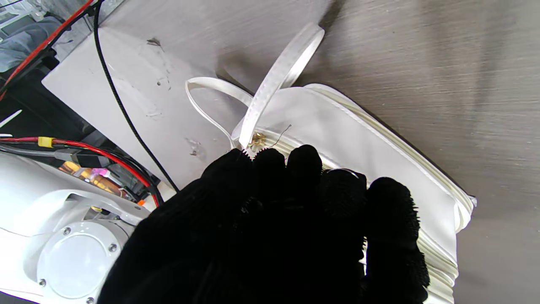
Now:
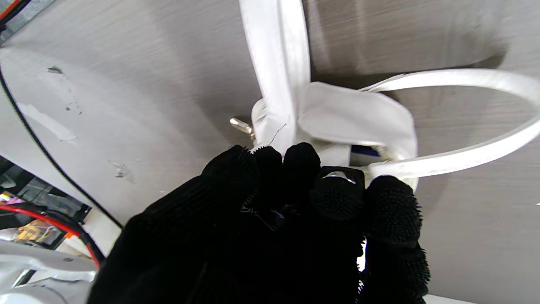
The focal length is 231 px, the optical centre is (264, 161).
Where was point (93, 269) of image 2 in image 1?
hidden
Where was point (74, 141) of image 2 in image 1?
[158, 116]
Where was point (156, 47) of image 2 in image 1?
[268, 10]
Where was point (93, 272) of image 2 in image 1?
hidden
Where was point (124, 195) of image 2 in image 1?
[193, 172]
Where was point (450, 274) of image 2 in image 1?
out of view
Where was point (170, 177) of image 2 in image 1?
hidden
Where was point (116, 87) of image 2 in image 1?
[210, 60]
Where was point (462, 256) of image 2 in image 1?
out of view
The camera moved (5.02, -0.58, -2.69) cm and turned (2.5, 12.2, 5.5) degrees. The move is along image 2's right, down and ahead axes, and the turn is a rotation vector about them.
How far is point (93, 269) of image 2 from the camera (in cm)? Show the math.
Same point in image 1: hidden, so can't triangulate
Depth: about 21.2 cm
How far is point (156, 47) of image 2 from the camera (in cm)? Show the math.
Same point in image 1: (268, 10)
Lens distortion: small
Corrected for the turn = (268, 10) rotated by (-2.5, -12.2, -5.5) degrees = (205, 23)
Parallax in x = 205 - 156 = 49 px
Pixels from centre = 205 - 264 = -59 px
Depth = (focal length * move right - pixels from centre * move ahead) / parallax = (231 * 5.02 - (-59) * (-2.69)) / 49 = (1159.62 - 158.71) / 49 = 1000.91 / 49 = 20.4 cm
